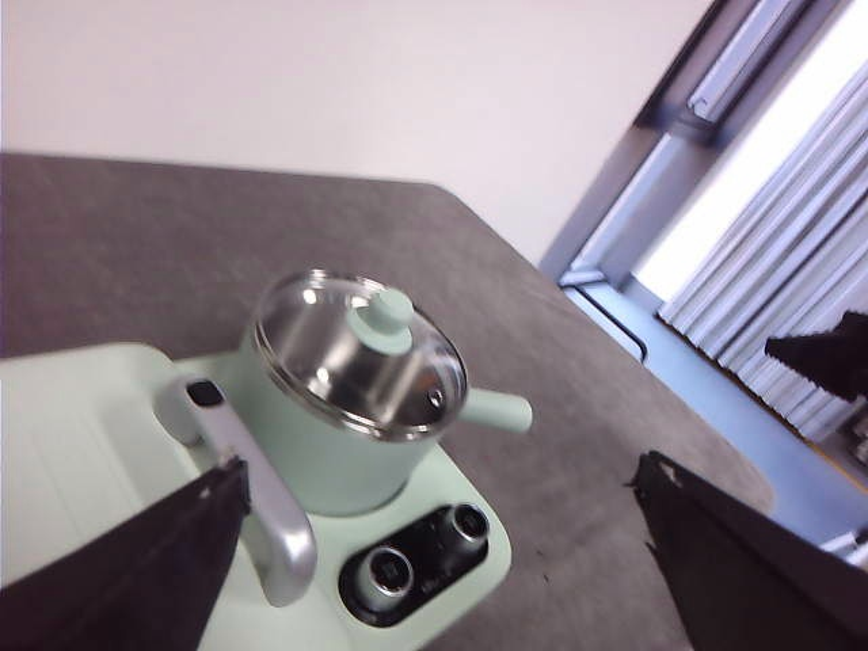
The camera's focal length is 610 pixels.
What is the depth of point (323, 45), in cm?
80.2
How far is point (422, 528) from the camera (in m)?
0.443
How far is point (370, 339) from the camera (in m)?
0.403
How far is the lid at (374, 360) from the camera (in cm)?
41.0
